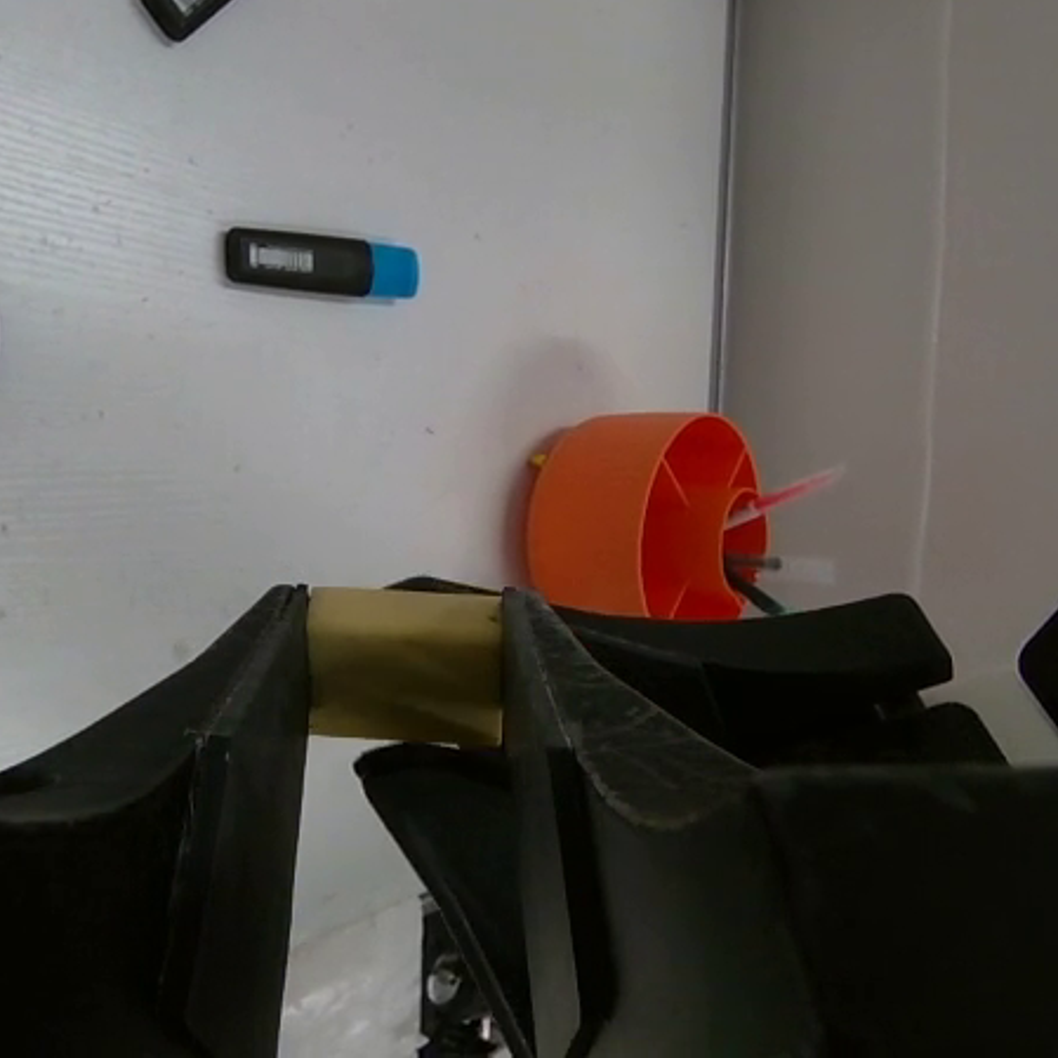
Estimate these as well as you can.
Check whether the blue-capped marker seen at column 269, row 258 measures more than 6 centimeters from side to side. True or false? false
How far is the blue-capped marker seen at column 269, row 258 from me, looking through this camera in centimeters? 40.1 centimeters
